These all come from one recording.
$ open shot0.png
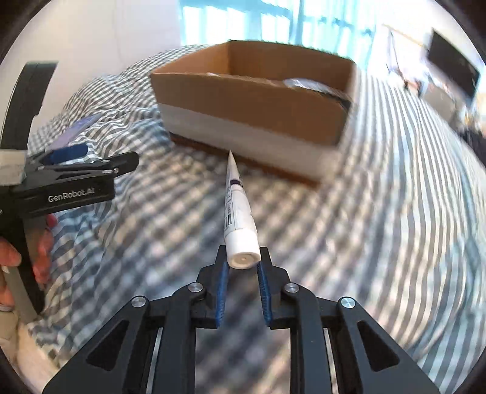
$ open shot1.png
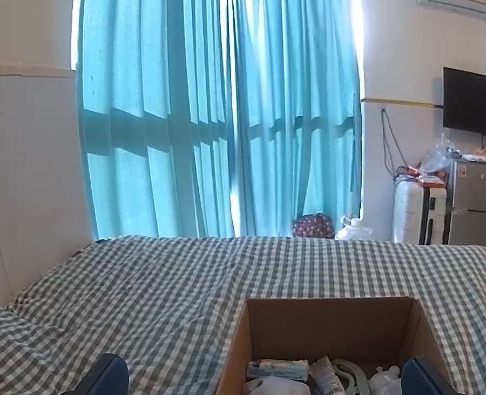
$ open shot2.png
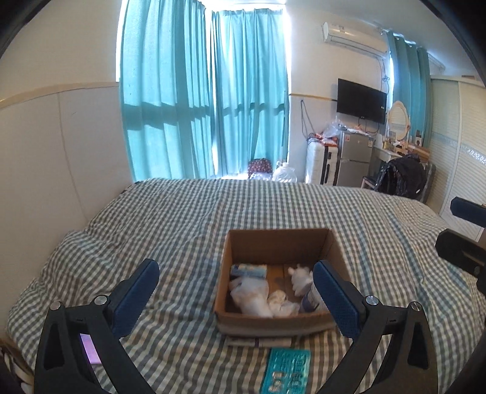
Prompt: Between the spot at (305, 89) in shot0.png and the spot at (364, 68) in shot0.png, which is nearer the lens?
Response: Looking at the spot at (364, 68) in shot0.png and the spot at (305, 89) in shot0.png, the camera sits closer to the spot at (305, 89) in shot0.png.

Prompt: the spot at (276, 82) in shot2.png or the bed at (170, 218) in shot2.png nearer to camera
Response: Between the spot at (276, 82) in shot2.png and the bed at (170, 218) in shot2.png, the one that comes first in depth is the bed at (170, 218) in shot2.png.

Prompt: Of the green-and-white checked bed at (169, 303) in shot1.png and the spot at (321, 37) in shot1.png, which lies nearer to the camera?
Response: Depth-wise, of the green-and-white checked bed at (169, 303) in shot1.png and the spot at (321, 37) in shot1.png, the nearer is the green-and-white checked bed at (169, 303) in shot1.png.

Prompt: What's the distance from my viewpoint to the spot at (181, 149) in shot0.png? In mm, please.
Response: The estimated depth of the spot at (181, 149) in shot0.png from the camera is 227 mm.

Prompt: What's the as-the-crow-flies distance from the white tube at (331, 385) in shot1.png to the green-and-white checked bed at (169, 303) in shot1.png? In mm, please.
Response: Going straight from the white tube at (331, 385) in shot1.png to the green-and-white checked bed at (169, 303) in shot1.png covers 337 mm.

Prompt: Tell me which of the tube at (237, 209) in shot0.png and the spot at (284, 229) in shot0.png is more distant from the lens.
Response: Depth comparison of the tube at (237, 209) in shot0.png and the spot at (284, 229) in shot0.png: the farther is the spot at (284, 229) in shot0.png.

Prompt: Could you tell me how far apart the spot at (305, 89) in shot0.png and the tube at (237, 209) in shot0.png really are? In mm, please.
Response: The spot at (305, 89) in shot0.png and the tube at (237, 209) in shot0.png sit about 99 mm from each other.

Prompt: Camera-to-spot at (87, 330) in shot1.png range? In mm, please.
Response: The camera is separated from the spot at (87, 330) in shot1.png by 490 mm.

